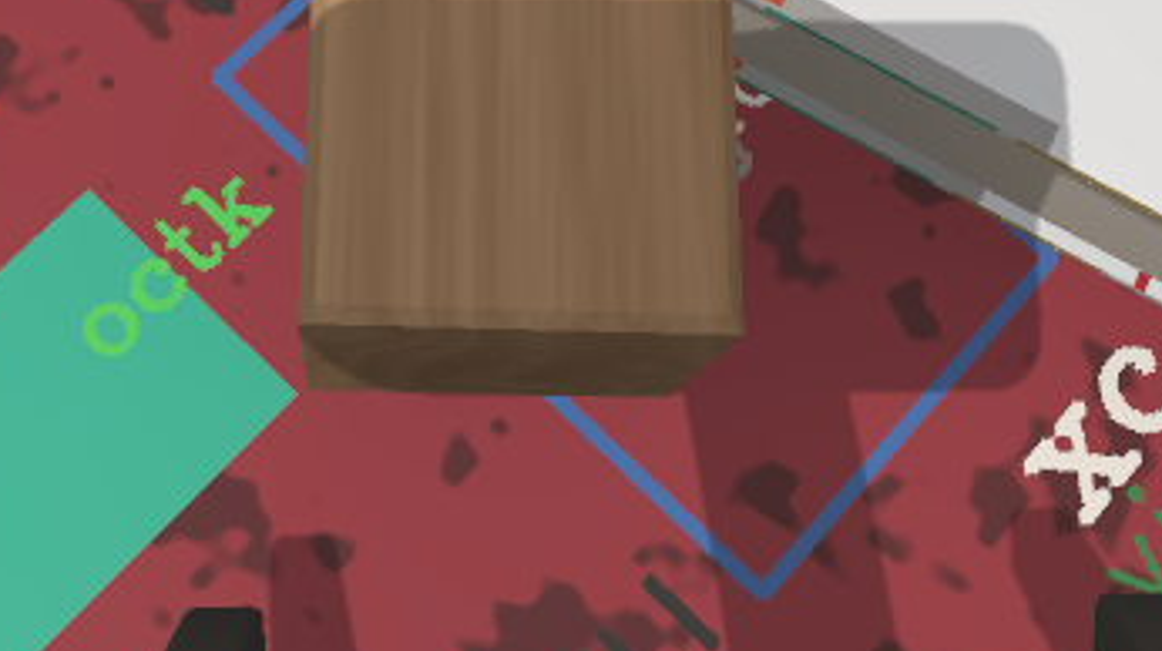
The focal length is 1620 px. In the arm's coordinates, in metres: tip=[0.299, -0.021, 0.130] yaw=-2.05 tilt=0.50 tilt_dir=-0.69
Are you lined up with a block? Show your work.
Block: at (518, 156)
Where the gripper would land: (612, 638)
Offset right in the image ≈ -0.013 m
Offset up in the image ≈ 0.040 m
Image right, in the arm's axes = (cos(yaw), sin(yaw)) = (cos(-2.05), sin(-2.05)) = (-0.461, -0.887)
Image up, in the arm's axes = (-sin(yaw), cos(yaw)) = (0.887, -0.461)
Move = offset right * image right + offset up * image up = -0.013 * (-0.461, -0.887) + 0.040 * (0.887, -0.461) = (0.041, -0.007) m
Target = tip + move = (0.299, -0.021) + (0.041, -0.007) = (0.340, -0.028) m
Length of the move = sqrt(0.041^2 + (-0.007)^2) = 0.042 m
Lined up (within 0.02 m)? 0.042 >= 0.02, so no
